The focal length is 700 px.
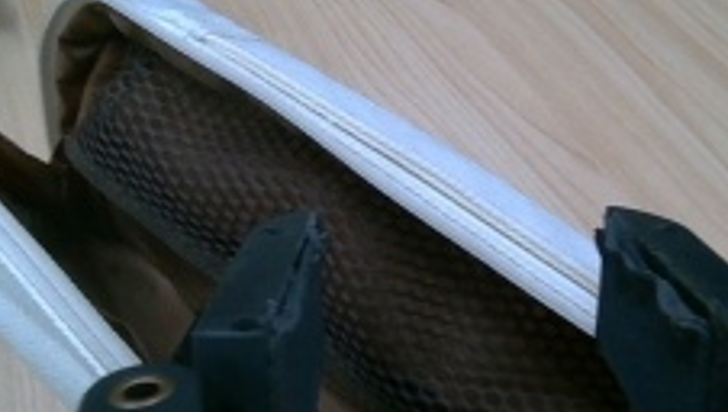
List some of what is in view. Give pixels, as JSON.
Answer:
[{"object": "brown mesh pocket", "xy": [433, 310]}]

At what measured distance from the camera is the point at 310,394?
0.285ft

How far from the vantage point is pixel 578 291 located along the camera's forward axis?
120mm

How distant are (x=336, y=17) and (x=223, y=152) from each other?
177 mm

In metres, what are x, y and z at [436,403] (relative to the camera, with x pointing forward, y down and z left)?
(0.151, 0.043, -0.016)

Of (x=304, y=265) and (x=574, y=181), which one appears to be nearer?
(x=304, y=265)

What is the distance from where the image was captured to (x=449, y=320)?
0.15 m

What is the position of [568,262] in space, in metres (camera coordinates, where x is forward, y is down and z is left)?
(0.123, 0.010, -0.037)

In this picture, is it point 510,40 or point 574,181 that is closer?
point 574,181

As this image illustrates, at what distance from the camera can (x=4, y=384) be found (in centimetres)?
21.0

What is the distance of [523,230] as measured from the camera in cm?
12.8

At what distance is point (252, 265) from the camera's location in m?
0.09

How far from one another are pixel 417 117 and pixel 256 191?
13.9cm

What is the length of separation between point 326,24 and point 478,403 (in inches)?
8.62

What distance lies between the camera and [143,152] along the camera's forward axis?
0.572ft

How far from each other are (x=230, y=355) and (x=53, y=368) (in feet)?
0.18

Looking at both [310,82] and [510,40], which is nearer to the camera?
[310,82]

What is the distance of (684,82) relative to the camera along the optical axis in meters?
0.32
